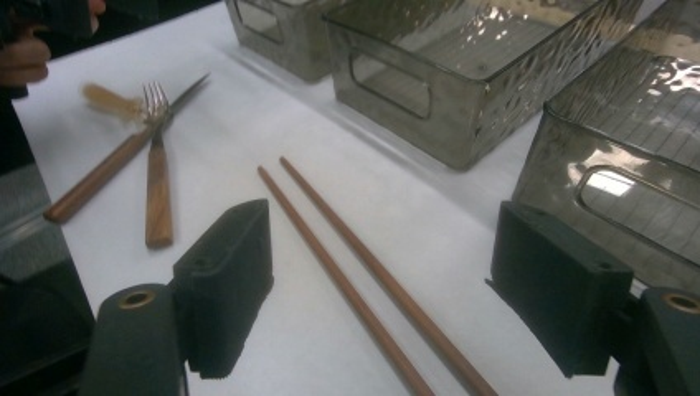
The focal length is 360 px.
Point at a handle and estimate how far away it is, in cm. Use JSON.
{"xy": [61, 210], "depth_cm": 26.5}
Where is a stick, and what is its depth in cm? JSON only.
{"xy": [406, 370], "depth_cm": 17.9}
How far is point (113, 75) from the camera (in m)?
0.409
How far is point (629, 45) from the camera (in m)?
0.238
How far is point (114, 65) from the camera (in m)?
0.424
